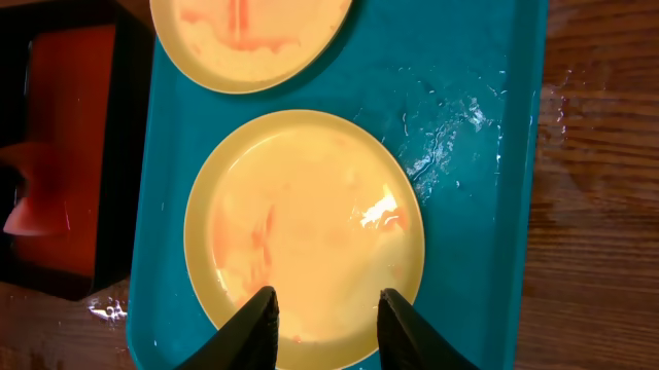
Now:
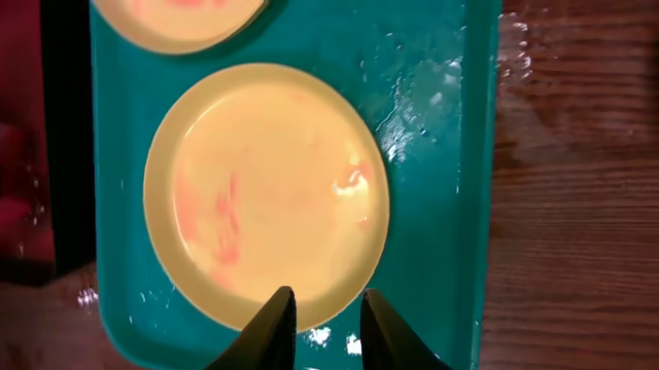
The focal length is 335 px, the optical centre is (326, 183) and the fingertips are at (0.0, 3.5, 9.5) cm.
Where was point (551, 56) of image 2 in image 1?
[587, 125]
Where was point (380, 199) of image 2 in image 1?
[415, 247]
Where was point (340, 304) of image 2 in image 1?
[367, 350]
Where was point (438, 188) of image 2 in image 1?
[472, 241]
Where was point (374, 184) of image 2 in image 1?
[409, 232]
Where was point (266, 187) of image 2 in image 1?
[302, 224]
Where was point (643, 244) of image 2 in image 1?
out of view
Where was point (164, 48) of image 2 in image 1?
[219, 87]
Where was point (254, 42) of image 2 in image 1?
[303, 89]
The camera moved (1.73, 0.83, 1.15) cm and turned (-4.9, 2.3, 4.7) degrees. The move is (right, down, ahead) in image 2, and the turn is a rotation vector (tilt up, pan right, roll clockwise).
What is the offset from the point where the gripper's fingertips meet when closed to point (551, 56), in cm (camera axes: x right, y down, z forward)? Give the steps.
Match in image 1: (587, 125)
Lens distortion: small
Without the rotation = (587, 125) rotated by (4.9, -2.3, -4.7) degrees = (565, 77)
Parallax in y = 77 - 56 = 21 px
Pixels from centre = 77 - 183 = -106 px
Depth = (focal length * move down - pixels from centre * move ahead) / parallax = (335 * 0.83 - (-106) * 1.15) / 21 = (278.05 - (-121.9)) / 21 = 399.95 / 21 = 19.0 cm
Right of the camera: about 12.9 cm
Down from the camera: about -7.4 cm
From the fingertips = (right, down, depth) - fingertips = (12.9, -7.4, 19.0) - (0.0, 3.5, 9.5) = (12.9, -10.9, 9.5) cm
Would the fingertips close on that exact spot? no
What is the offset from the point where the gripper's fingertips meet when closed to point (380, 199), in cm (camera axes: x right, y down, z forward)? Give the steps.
Match in image 1: (415, 247)
Lens distortion: small
Without the rotation = (415, 247) rotated by (4.9, -2.3, -4.7) degrees = (403, 210)
Parallax in x = 403 - 380 = 23 px
Pixels from centre = 403 - 326 = 77 px
Depth = (focal length * move right - pixels from centre * move ahead) / parallax = (335 * 1.73 - 77 * 1.15) / 23 = (579.55 - 88.55) / 23 = 491 / 23 = 21.3 cm
Right of the camera = (x - centre x) * depth / focal length = (380 - 326) * 21.3 / 335 = 3.4 cm
Down from the camera = (y - centre y) * depth / focal length = (199 - 183) * 21.3 / 335 = 1.0 cm
From the fingertips = (right, down, depth) - fingertips = (3.4, 1.0, 21.3) - (0.0, 3.5, 9.5) = (3.4, -2.5, 11.8) cm
Would the fingertips close on that exact spot? no
